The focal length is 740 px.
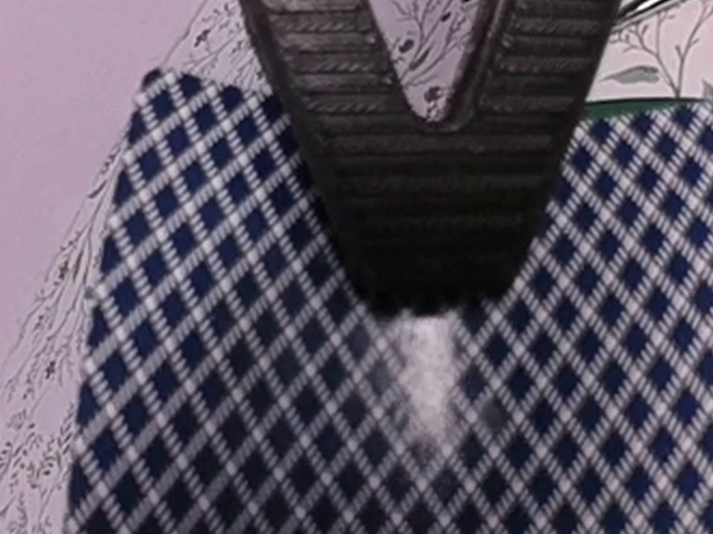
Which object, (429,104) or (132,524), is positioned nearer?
(132,524)

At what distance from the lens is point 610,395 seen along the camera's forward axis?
5.5 centimetres

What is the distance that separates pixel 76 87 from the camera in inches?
23.73

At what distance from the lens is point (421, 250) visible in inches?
2.68

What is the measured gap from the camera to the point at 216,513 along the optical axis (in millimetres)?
53

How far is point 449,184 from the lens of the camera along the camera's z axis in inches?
2.65

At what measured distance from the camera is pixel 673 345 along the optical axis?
0.181 feet

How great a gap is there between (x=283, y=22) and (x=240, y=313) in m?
0.026

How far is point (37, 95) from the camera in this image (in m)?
0.578

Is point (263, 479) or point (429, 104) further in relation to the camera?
point (429, 104)

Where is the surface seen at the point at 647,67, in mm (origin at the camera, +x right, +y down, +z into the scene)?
(144, -100, 337)

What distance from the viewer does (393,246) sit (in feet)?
0.222

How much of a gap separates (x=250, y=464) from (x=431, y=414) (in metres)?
0.015

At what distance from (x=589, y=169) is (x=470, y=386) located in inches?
0.91

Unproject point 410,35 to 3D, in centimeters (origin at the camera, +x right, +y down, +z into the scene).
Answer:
(3.3, -14.9, 45.5)

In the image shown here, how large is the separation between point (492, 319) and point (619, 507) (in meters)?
0.018

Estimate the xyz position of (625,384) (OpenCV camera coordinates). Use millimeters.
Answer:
(21, 9, 55)

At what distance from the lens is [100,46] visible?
1.992 ft

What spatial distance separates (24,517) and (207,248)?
53.2 centimetres

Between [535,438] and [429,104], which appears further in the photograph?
[429,104]

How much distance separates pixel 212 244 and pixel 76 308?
54.5 centimetres
